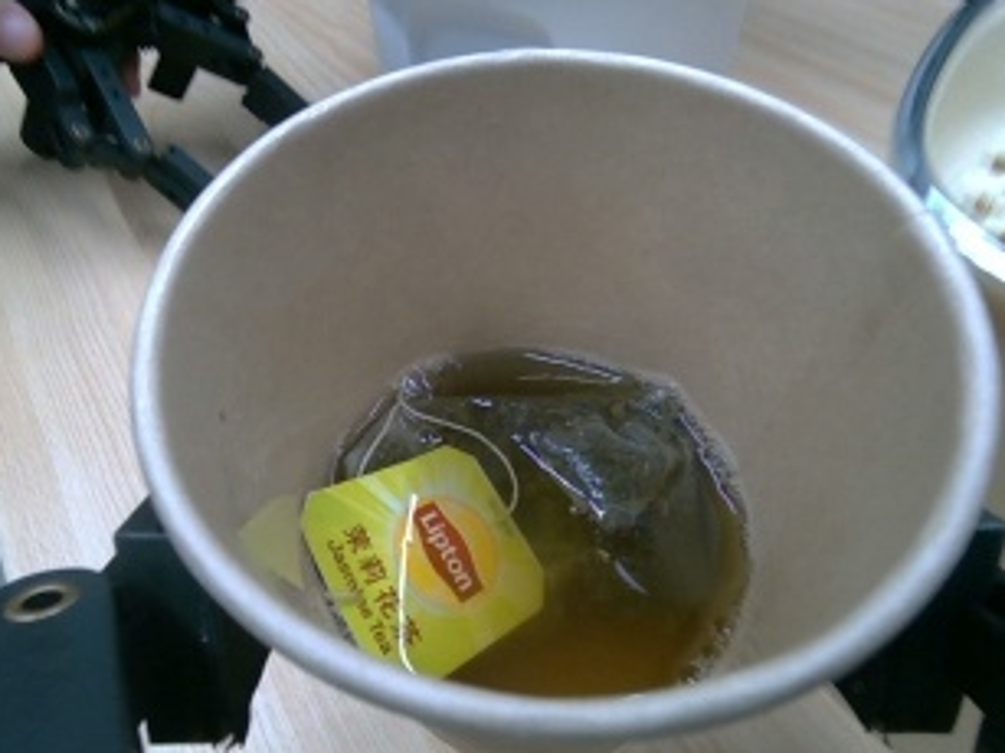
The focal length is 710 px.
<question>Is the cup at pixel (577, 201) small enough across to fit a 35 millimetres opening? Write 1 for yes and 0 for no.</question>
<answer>0</answer>
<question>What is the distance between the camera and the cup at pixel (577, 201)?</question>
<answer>About 9.7 centimetres from the camera.</answer>
